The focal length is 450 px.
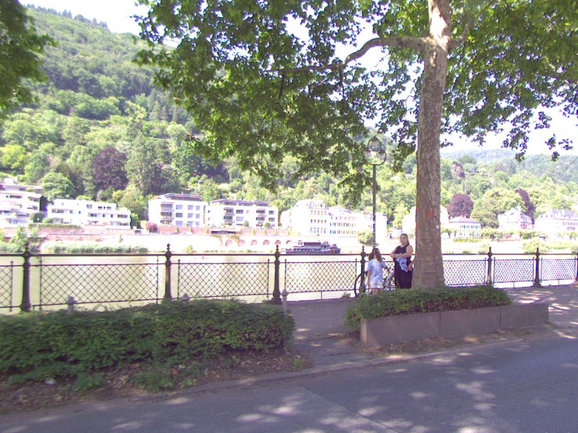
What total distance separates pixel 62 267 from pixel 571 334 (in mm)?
9172

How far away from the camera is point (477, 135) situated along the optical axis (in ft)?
65.6

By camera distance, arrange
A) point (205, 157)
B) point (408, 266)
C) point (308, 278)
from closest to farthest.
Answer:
point (408, 266), point (308, 278), point (205, 157)

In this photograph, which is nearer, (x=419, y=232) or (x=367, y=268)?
(x=419, y=232)

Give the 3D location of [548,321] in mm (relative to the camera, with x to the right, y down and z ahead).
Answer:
(5027, 1952, 8655)

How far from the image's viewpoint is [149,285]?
9093 millimetres

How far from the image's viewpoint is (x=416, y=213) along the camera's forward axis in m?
8.53

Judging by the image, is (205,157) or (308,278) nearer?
(308,278)

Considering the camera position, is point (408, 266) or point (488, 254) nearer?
point (408, 266)

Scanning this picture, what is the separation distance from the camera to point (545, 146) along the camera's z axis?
60.0ft

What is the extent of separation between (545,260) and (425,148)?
10036 millimetres

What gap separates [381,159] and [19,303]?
326 inches

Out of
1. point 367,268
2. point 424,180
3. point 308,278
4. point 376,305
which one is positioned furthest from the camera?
point 308,278

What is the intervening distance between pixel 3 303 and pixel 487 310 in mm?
8381

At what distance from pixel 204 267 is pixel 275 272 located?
1680mm

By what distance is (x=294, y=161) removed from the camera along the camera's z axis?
14.0 m

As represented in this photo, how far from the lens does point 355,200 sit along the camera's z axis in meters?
13.9

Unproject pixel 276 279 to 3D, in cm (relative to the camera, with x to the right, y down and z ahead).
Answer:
(-27, 141, 1051)

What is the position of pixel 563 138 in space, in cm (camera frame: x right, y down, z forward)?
(1097, -299, 1800)

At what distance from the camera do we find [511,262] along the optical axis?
14790 millimetres

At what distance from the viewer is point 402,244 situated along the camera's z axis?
10850mm

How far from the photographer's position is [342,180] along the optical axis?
1348cm

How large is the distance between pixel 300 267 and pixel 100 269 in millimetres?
4418
